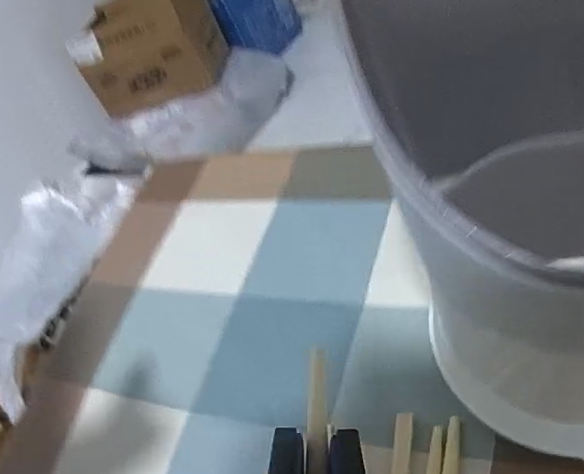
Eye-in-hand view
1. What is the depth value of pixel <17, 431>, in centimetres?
24.6 cm.
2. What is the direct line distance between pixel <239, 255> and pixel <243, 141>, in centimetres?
83.3 cm.
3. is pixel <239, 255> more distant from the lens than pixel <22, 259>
No.
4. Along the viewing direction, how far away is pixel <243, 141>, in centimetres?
108.0 cm.
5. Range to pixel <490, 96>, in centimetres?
13.2 cm.
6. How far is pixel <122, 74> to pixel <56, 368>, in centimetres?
89.1 cm.
